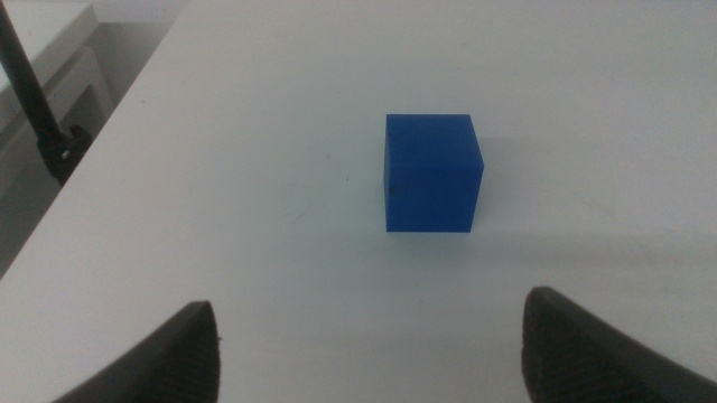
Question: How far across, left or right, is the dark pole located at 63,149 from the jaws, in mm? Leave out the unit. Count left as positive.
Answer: +263

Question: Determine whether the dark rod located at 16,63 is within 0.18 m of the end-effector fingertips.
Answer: nope

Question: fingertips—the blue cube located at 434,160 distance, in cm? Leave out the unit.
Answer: 15.1

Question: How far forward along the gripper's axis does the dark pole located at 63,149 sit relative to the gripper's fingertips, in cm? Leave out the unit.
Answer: 33.9

